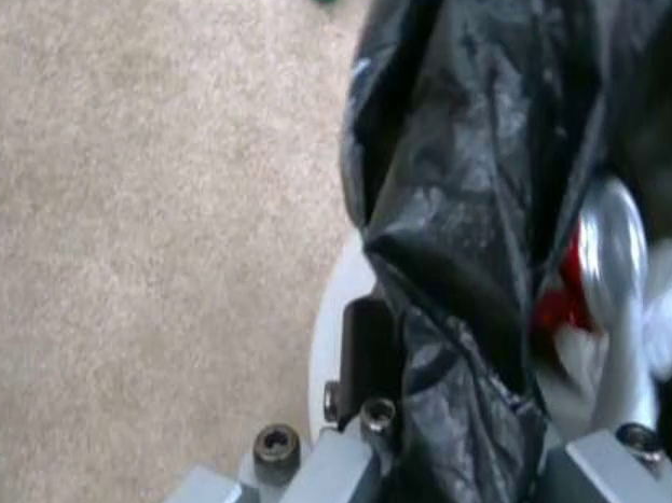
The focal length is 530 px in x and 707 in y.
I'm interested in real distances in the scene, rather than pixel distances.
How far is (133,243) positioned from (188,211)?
5.0 centimetres

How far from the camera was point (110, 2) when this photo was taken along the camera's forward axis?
50.0 centimetres

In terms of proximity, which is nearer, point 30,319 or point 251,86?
point 30,319

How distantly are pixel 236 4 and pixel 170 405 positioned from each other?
1.033ft

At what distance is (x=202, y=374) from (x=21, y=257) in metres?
0.145

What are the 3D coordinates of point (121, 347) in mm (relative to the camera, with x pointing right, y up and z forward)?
(-162, -55, 408)

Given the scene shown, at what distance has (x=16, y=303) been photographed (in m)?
0.391

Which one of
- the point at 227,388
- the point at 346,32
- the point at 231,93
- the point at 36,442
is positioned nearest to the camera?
the point at 36,442

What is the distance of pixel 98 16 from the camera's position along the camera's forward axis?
1.613ft

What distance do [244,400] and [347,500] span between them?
1.184 feet

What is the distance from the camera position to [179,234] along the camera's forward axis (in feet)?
1.486

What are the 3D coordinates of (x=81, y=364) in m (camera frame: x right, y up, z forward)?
(-0.185, -0.063, 0.394)

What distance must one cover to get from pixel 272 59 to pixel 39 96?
21.1 centimetres

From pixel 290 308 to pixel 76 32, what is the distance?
25.9 centimetres

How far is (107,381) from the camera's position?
39.7cm

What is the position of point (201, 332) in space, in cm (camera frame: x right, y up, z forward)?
(-10.8, -5.0, 43.4)

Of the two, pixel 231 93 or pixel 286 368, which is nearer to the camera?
pixel 286 368

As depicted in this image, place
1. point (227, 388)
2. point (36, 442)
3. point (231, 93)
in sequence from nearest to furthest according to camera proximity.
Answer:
point (36, 442), point (227, 388), point (231, 93)

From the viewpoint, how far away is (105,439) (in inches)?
15.09

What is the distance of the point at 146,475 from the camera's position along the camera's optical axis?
0.386 meters

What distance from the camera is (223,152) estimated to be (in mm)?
494

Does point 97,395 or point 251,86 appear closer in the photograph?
point 97,395

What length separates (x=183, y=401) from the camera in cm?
41.2
